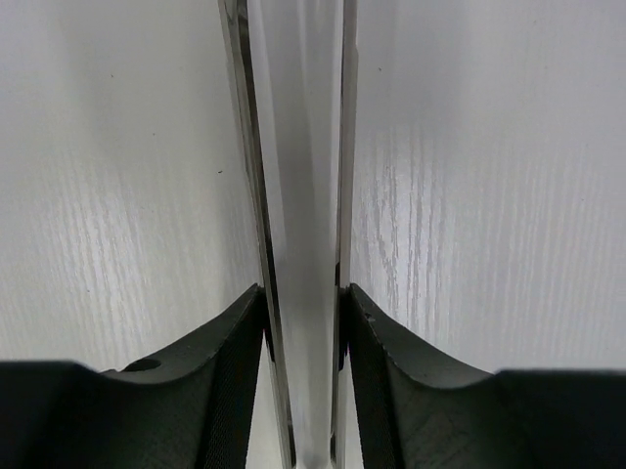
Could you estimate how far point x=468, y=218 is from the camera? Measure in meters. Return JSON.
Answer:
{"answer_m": 0.150}
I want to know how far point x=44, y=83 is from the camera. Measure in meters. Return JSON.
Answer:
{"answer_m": 0.132}
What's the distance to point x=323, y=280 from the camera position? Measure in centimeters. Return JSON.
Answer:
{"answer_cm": 15.3}
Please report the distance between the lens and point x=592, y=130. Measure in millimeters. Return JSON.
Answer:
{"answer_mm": 143}
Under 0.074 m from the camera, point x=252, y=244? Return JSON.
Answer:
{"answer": false}
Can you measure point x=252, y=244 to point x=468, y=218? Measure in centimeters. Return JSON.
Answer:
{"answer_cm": 8.5}
